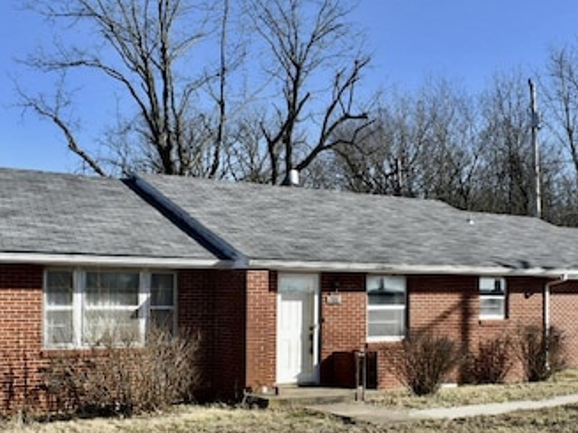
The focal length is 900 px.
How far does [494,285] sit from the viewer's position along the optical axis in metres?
20.1

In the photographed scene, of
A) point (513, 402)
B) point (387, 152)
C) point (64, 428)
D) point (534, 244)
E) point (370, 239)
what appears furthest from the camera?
point (387, 152)

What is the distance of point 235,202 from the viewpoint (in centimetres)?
2003

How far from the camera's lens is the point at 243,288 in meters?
15.7

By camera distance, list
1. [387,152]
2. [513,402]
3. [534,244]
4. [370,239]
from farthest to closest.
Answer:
[387,152]
[534,244]
[370,239]
[513,402]

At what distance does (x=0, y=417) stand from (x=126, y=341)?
7.15ft

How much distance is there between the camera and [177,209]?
720 inches

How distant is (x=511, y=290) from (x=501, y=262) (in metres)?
0.80

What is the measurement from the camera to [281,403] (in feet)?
49.1

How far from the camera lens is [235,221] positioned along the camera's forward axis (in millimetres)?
18327

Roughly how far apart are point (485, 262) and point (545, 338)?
232 cm

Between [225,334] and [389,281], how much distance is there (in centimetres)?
392

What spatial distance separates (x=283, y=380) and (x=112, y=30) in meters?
24.2

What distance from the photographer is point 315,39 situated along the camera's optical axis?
133 ft

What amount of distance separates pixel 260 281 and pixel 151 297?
1.94 m

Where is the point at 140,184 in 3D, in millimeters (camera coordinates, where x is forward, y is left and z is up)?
(20011, 3247, 689)

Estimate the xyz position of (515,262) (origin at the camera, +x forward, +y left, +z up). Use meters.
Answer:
(20.39, -5.19, -1.05)

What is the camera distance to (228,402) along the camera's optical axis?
15529mm

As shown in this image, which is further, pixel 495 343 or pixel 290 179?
pixel 290 179

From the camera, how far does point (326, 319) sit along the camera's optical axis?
17229 millimetres

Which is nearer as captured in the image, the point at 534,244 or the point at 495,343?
the point at 495,343

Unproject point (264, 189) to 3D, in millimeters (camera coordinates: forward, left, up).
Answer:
(21717, 585, 630)

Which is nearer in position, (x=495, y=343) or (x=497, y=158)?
(x=495, y=343)
